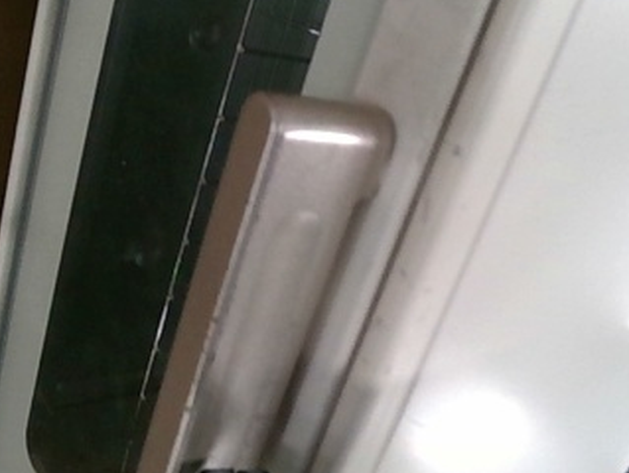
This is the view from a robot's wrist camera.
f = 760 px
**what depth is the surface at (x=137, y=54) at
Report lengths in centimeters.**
About 21.5 centimeters.

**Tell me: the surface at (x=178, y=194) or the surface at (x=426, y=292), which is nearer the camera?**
The surface at (x=426, y=292).

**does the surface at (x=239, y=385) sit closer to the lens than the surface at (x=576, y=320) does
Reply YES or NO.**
YES.

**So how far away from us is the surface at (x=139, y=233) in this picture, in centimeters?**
About 22.5 centimeters.

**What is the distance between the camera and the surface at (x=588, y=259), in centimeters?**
About 17.9 centimeters.

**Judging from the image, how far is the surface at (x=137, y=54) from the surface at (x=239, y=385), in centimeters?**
About 11.2 centimeters.

